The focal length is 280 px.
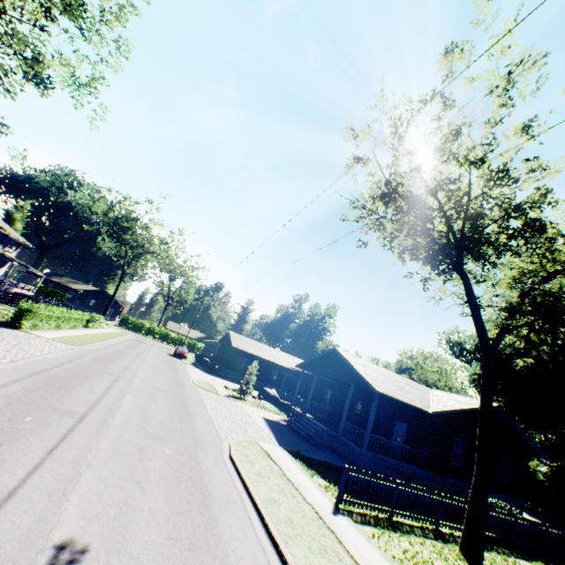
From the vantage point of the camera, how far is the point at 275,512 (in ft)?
25.0

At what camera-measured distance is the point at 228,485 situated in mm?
8406

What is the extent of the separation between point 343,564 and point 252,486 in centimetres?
318

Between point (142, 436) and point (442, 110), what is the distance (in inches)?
638

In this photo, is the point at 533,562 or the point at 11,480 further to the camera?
the point at 533,562

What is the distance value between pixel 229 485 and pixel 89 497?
4001mm

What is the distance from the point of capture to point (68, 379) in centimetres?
1251

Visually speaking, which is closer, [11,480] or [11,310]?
[11,480]

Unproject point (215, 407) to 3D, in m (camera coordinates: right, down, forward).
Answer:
(-4.26, 7.98, 18.05)

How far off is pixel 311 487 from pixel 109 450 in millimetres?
7044

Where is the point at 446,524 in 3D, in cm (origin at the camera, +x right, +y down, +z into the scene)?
(673, 995, 1160)

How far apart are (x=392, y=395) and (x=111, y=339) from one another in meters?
31.0

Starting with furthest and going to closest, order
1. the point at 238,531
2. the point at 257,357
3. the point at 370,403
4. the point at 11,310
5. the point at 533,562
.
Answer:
the point at 257,357, the point at 11,310, the point at 370,403, the point at 533,562, the point at 238,531

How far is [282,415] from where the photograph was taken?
25.4 meters

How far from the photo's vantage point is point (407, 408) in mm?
20625

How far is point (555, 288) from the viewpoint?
528 inches

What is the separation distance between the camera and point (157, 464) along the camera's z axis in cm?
798

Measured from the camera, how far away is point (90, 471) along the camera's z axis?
6469mm

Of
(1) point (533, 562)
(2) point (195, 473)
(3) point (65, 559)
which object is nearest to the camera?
(3) point (65, 559)

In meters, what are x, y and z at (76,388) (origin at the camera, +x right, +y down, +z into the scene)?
(-8.49, 4.38, 11.63)

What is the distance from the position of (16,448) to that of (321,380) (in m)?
28.5

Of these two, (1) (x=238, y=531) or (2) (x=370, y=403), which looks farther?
(2) (x=370, y=403)

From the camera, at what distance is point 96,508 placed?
213 inches
